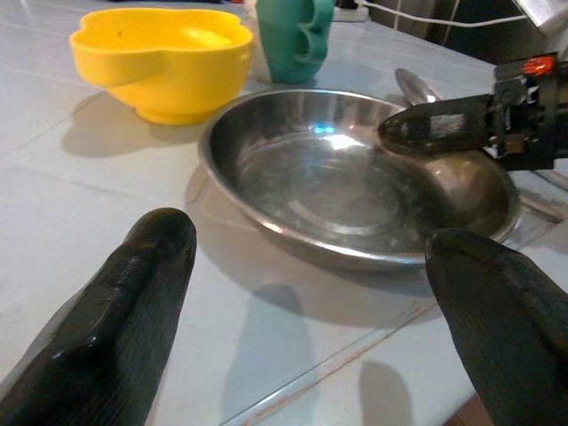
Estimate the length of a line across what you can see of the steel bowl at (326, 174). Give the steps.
True span ≈ 14.5 cm
Opposite edges: (203, 133), (508, 235)
Apparent span = √((508 - 203)² + (235 - 133)²) = 322 px
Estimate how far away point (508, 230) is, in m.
0.147
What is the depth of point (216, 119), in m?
0.199
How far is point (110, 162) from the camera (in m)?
0.207
